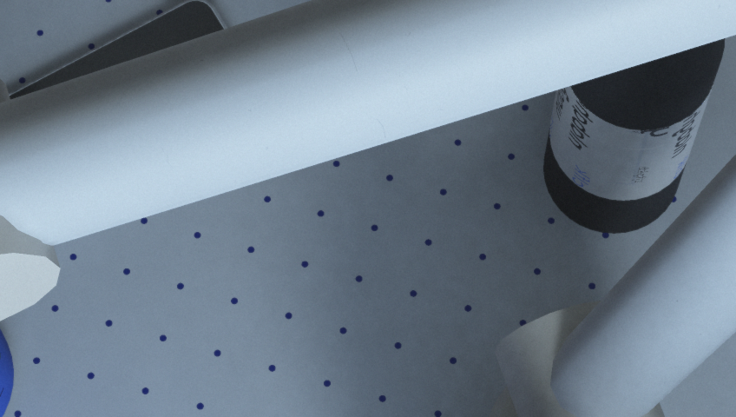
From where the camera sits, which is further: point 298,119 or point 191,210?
point 191,210

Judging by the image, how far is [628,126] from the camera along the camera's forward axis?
87.0cm

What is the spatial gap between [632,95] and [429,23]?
306mm

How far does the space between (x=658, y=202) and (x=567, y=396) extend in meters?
0.159

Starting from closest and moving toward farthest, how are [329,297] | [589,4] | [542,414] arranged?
[589,4], [542,414], [329,297]

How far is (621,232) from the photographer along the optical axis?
3.213ft

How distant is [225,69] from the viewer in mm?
570

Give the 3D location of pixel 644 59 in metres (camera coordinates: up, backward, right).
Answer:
(0.037, -0.557, 0.068)

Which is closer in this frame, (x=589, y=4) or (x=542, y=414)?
(x=589, y=4)

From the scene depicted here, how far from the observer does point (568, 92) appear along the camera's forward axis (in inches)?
34.83

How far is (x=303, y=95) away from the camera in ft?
1.848

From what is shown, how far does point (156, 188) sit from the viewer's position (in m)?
0.581

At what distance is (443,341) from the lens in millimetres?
963

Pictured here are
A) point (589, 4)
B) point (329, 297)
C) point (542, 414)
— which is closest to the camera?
point (589, 4)

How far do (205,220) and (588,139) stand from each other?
183 millimetres

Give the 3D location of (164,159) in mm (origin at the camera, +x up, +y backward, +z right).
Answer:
(13, -575, -52)

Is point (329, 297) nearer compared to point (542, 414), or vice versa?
point (542, 414)

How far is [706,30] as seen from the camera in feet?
1.793

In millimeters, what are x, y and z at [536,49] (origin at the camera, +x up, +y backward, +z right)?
(39, -550, 41)

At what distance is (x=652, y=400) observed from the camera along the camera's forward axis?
80.9cm

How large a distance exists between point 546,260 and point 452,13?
433mm

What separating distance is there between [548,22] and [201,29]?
47.7 cm

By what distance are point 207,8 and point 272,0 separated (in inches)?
1.20
